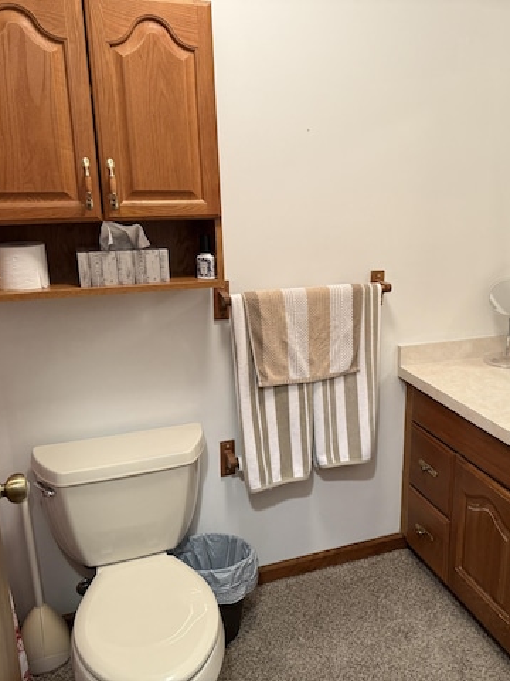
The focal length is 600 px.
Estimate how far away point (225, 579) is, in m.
2.04
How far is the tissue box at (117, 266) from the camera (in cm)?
170.4
